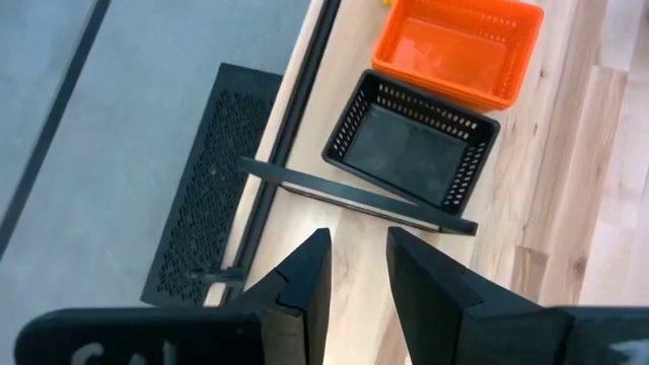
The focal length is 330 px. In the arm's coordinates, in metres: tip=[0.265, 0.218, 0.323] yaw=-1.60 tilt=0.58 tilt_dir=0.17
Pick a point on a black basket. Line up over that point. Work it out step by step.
Black basket: pixel (411, 142)
Where the gripper would land: (370, 253)
Gap right in the picture ~ 0.054 m
Gap up in the picture ~ 0.133 m
Picture right, in the arm's axes = (cos(yaw), sin(yaw)) = (cos(-1.60), sin(-1.60)) = (-0.029, -1.000)
Picture up, in the arm's axes = (-sin(yaw), cos(yaw)) = (1.000, -0.029)
Move = gap right * picture right + gap up * picture up = 0.054 * (-0.029, -1.000) + 0.133 * (1.000, -0.029) = (0.131, -0.058) m
Goal = tip + move = (0.265, 0.218) + (0.131, -0.058) = (0.396, 0.160) m
Distance to move = sqrt(0.131**2 + (-0.058)**2) = 0.143 m
Lined up already (within 0.02 m)? 0.143 >= 0.02, so no
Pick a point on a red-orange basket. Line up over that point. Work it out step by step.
Red-orange basket: pixel (456, 46)
Where the gripper would land: (370, 253)
Gap right in the picture ~ 0.116 m
Gap up in the picture ~ 0.251 m
Picture right, in the arm's axes = (cos(yaw), sin(yaw)) = (cos(-1.60), sin(-1.60)) = (-0.029, -1.000)
Picture up, in the arm's axes = (-sin(yaw), cos(yaw)) = (1.000, -0.029)
Move = gap right * picture right + gap up * picture up = 0.116 * (-0.029, -1.000) + 0.251 * (1.000, -0.029) = (0.248, -0.123) m
Goal = tip + move = (0.265, 0.218) + (0.248, -0.123) = (0.513, 0.095) m
Distance to move = sqrt(0.248**2 + (-0.123)**2) = 0.277 m
Lined up already (within 0.02 m)? 0.277 >= 0.02, so no
